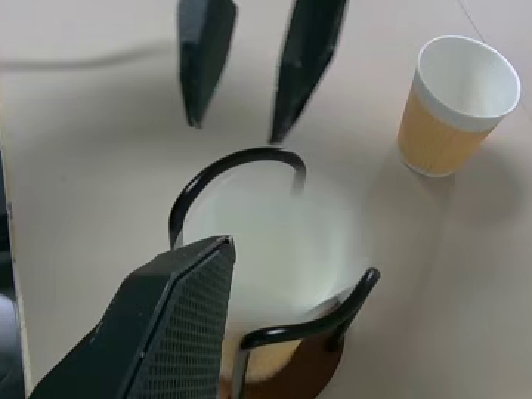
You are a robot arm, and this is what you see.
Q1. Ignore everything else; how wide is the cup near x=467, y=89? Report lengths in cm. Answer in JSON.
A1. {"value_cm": 6.1}

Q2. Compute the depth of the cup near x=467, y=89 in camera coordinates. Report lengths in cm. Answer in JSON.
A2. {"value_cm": 40.9}

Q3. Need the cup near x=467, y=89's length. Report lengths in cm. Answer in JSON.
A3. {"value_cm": 10.0}

